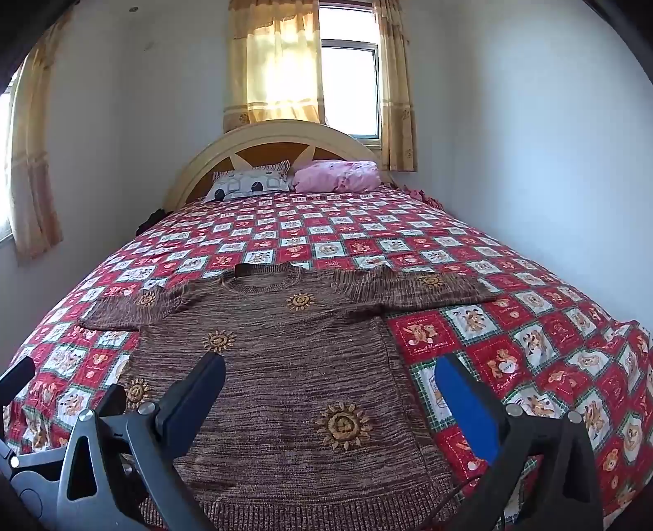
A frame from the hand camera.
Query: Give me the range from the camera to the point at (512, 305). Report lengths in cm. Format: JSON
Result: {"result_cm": 38.2}
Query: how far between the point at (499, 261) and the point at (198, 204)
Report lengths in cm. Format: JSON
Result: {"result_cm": 177.1}
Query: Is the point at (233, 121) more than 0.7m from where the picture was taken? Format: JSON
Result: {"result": true}
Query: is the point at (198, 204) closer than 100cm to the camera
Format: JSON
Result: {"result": false}
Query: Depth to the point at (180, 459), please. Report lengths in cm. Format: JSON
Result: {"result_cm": 17.6}
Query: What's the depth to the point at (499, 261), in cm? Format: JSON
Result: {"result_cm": 59.8}
